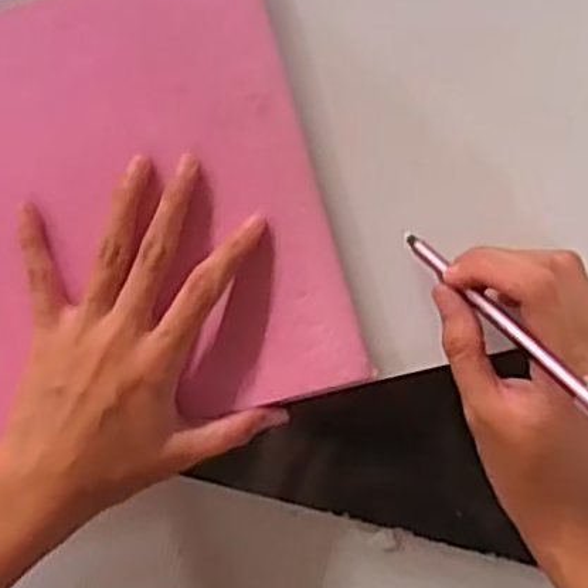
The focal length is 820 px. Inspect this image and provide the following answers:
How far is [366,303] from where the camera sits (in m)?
0.395

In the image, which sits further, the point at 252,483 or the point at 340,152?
the point at 252,483

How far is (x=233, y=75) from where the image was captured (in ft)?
1.240

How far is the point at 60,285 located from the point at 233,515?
0.490 ft

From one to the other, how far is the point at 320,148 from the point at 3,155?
6.09 inches

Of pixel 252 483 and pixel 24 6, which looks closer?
pixel 24 6

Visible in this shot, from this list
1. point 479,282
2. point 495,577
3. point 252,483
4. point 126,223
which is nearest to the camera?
point 479,282

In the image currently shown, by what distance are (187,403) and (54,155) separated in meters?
0.134

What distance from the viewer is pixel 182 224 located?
37.8 centimetres

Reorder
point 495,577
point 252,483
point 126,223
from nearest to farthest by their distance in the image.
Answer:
1. point 126,223
2. point 495,577
3. point 252,483

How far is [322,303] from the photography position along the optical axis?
383 millimetres

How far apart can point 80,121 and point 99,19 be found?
0.164ft

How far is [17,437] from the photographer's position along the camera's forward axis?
0.359 m

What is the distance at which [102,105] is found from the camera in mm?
381

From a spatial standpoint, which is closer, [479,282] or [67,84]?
[479,282]

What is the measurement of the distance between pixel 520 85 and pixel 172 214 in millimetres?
170

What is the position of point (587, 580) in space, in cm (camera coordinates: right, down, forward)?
(11.1, 10.9, 34.5)

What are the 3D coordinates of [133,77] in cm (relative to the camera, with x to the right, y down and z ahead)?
(-7.6, -10.3, 37.9)

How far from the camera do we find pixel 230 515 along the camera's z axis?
435mm

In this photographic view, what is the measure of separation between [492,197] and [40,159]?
8.43 inches

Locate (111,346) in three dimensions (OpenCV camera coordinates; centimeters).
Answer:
(-8.2, 2.3, 36.7)

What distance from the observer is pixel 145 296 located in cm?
37.0

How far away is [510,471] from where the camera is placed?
1.139 feet
